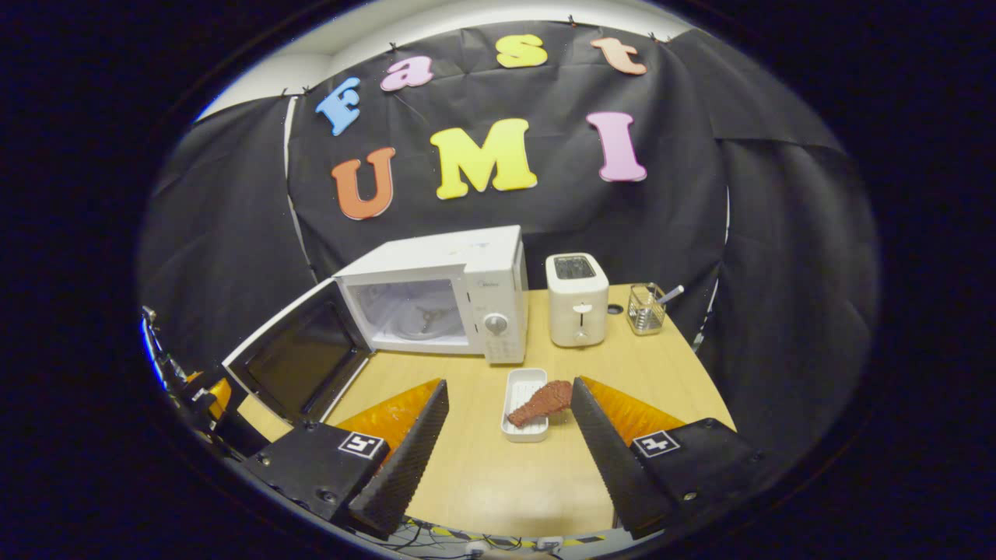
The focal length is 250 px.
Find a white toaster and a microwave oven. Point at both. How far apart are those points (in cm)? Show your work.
White toaster: at (577, 299), depth ~ 47.2 cm
Microwave oven: at (436, 299), depth ~ 67.9 cm
Difference in the image plane ~ 33.1 cm
Depth difference = 67.9 - 47.2 = 20.7 cm
Total distance = sqrt(difference in the image plane**2 + depth difference**2) = sqrt(33.1**2 + 20.7**2) = 39.0 cm
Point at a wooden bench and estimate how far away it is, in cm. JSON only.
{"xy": [498, 467], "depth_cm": 28.1}
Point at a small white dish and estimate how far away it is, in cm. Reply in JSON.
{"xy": [523, 389], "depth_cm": 42.2}
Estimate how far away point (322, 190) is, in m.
0.826
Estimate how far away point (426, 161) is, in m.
0.754
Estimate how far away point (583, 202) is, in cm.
75.2
